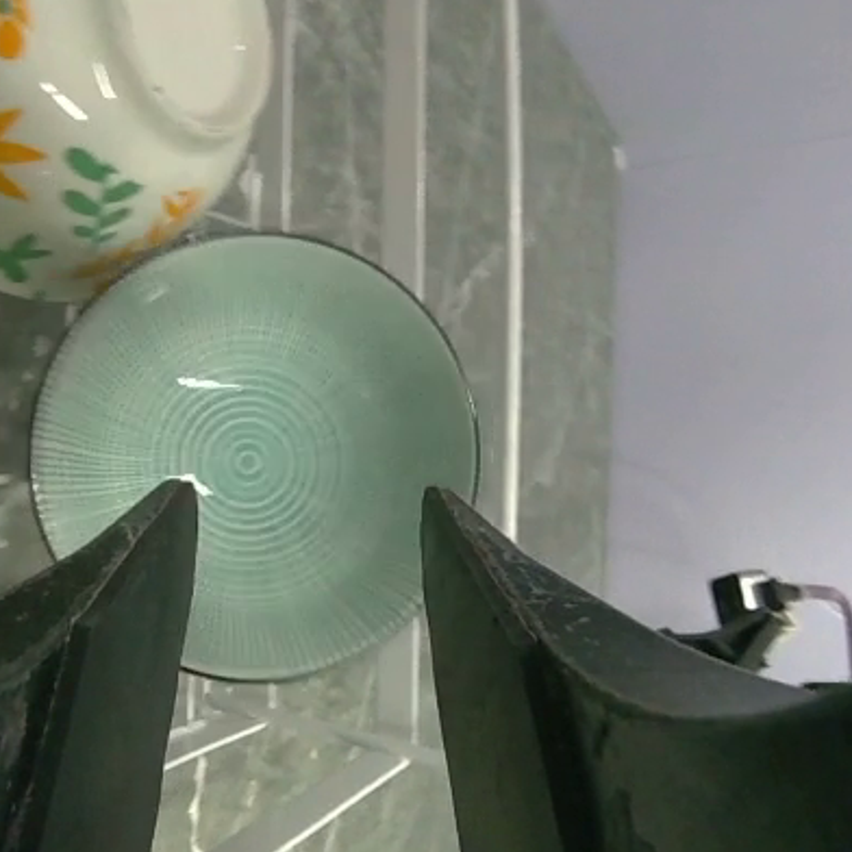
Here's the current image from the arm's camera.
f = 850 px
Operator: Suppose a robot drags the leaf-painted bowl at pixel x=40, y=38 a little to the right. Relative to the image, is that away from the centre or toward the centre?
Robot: toward the centre
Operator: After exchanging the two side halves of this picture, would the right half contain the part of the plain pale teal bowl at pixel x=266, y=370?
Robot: yes
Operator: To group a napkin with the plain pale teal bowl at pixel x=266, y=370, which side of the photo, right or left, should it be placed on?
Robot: left
